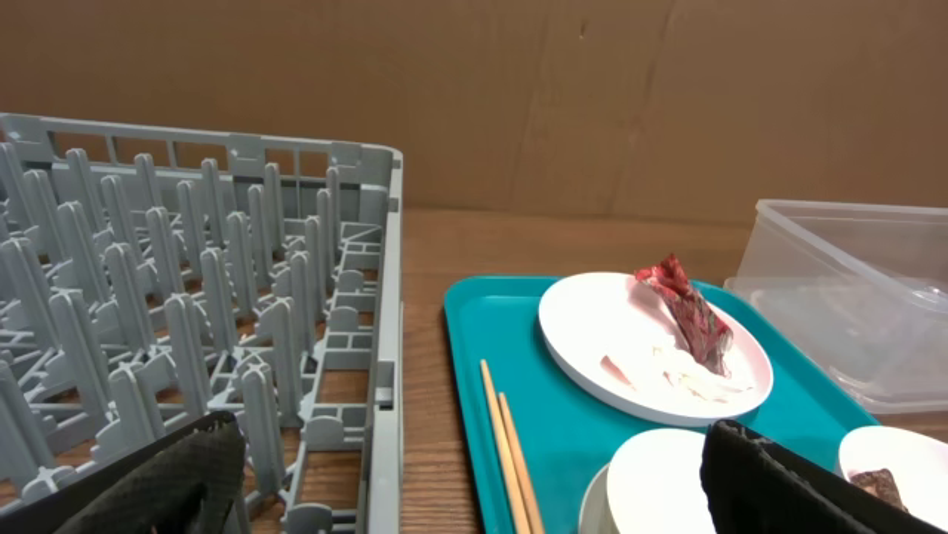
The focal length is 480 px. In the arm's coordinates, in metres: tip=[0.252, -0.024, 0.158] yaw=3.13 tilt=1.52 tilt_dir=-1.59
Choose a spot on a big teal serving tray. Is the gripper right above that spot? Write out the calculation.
Big teal serving tray: pixel (573, 430)
Spot straight below the gripper: below the picture
Gap right in the picture ≈ 0.089 m
Gap up in the picture ≈ 0.161 m
Picture right, in the arm's axes = (cos(yaw), sin(yaw)) = (cos(3.13), sin(3.13)) = (-1.000, 0.012)
Picture up, in the arm's axes = (-sin(yaw), cos(yaw)) = (-0.012, -1.000)
Move = gap right · picture right + gap up · picture up = 0.089 · (-1.000, 0.012) + 0.161 · (-0.012, -1.000) = (-0.091, -0.160) m
Goal = tip + move = (0.252, -0.024) + (-0.091, -0.160) = (0.161, -0.184) m
Length of the move = √((-0.091)² + (-0.160)²) = 0.184 m
Lined up (within 0.02 m)? 0.184 ≥ 0.02, so no
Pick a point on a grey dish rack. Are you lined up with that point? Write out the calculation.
Grey dish rack: pixel (212, 276)
Spot straight below the gripper: below the picture
Gap right in the picture ≈ -0.152 m
Gap up in the picture ≈ 0.189 m
Picture right, in the arm's axes = (cos(yaw), sin(yaw)) = (cos(3.13), sin(3.13)) = (-1.000, 0.012)
Picture up, in the arm's axes = (-sin(yaw), cos(yaw)) = (-0.012, -1.000)
Move = gap right · picture right + gap up · picture up = -0.152 · (-1.000, 0.012) + 0.189 · (-0.012, -1.000) = (0.150, -0.191) m
Goal = tip + move = (0.252, -0.024) + (0.150, -0.191) = (0.402, -0.215) m
Length of the move = √(0.150² + (-0.191)²) = 0.243 m
Lined up (within 0.02 m)? 0.243 ≥ 0.02, so no
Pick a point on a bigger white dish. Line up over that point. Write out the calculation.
Bigger white dish: pixel (603, 313)
Spot straight below the gripper: below the picture
Gap right in the picture ≈ 0.138 m
Gap up in the picture ≈ 0.294 m
Picture right, in the arm's axes = (cos(yaw), sin(yaw)) = (cos(3.13), sin(3.13)) = (-1.000, 0.012)
Picture up, in the arm's axes = (-sin(yaw), cos(yaw)) = (-0.012, -1.000)
Move = gap right · picture right + gap up · picture up = 0.138 · (-1.000, 0.012) + 0.294 · (-0.012, -1.000) = (-0.142, -0.292) m
Goal = tip + move = (0.252, -0.024) + (-0.142, -0.292) = (0.110, -0.316) m
Length of the move = √((-0.142)² + (-0.292)²) = 0.325 m
Lined up before the move (within 0.02 m)? 0.325 ≥ 0.02, so no
